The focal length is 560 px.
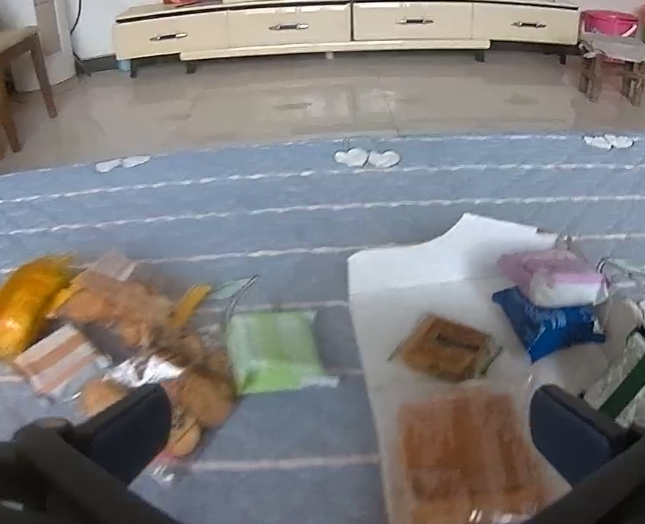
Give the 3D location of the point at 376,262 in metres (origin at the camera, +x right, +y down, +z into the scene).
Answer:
(0.038, 0.000, 0.393)

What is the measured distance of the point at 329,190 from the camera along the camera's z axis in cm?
51.7

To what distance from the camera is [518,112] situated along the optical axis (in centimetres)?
202.0

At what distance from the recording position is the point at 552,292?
0.320 m

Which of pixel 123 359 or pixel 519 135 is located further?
pixel 519 135

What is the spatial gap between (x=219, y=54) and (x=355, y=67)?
640 millimetres

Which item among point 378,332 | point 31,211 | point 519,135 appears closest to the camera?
point 378,332

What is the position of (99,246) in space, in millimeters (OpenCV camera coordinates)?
(-195, -14, 464)

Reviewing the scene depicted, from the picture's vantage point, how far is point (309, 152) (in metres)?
0.583

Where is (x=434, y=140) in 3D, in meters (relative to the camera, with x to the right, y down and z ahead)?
(0.121, -0.133, 0.593)

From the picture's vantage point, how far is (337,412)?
310mm

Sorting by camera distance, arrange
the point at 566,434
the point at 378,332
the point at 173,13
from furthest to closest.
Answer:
the point at 173,13 > the point at 378,332 > the point at 566,434

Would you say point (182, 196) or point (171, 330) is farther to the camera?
point (182, 196)

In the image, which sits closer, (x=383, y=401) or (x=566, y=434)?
(x=566, y=434)

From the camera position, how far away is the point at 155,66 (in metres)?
2.635

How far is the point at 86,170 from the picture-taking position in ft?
1.922

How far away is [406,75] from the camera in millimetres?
2382

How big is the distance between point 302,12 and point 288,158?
206.2 cm

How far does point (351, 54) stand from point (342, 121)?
0.831 m

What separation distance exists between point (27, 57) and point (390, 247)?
241.7 cm

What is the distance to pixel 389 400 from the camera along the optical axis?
313mm

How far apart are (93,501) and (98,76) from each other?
303.7 centimetres

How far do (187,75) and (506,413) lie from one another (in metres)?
2.591
